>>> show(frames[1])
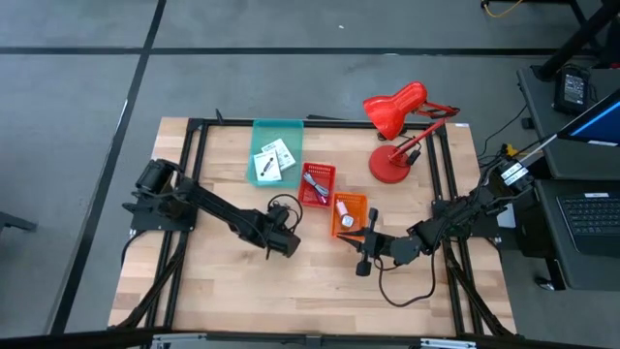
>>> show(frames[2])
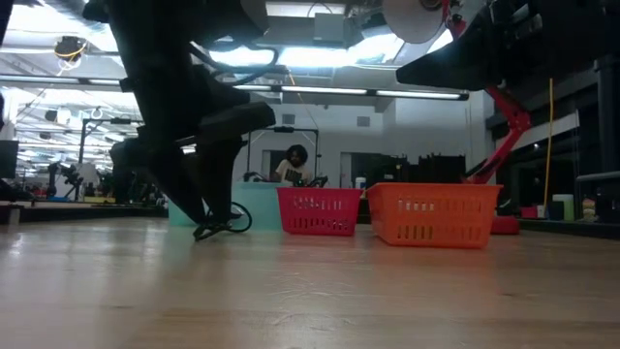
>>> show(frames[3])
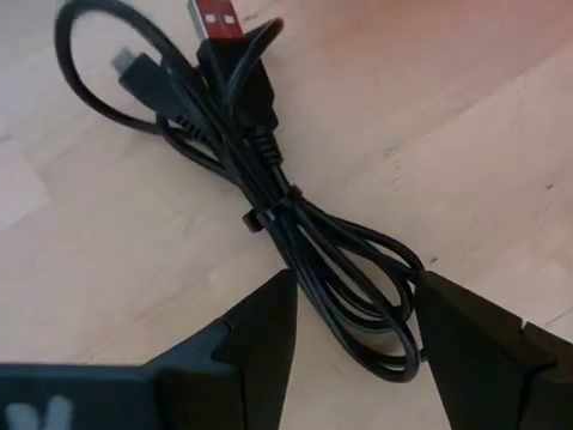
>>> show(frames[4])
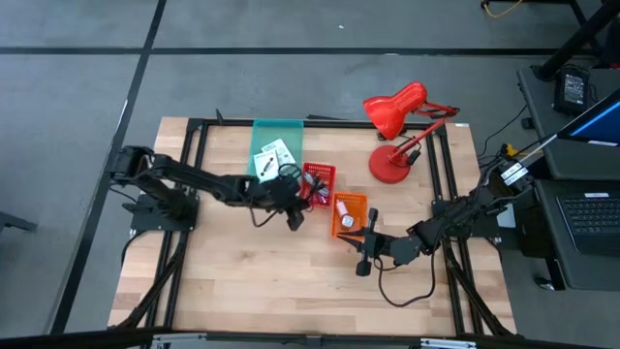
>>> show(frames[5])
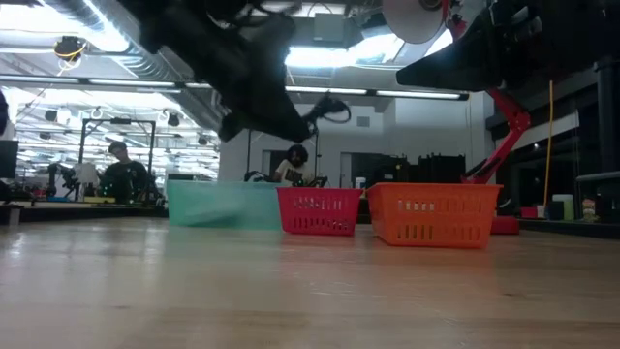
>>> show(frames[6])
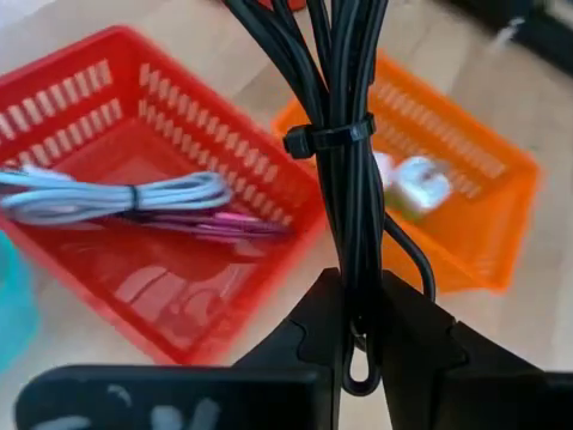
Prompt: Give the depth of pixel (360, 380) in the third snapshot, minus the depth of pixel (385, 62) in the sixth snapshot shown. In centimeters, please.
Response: -13.3

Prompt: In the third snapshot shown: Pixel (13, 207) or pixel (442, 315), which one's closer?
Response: pixel (442, 315)

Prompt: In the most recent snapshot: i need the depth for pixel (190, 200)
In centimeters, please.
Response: 21.6

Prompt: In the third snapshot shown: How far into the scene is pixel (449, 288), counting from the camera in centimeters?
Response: 8.8

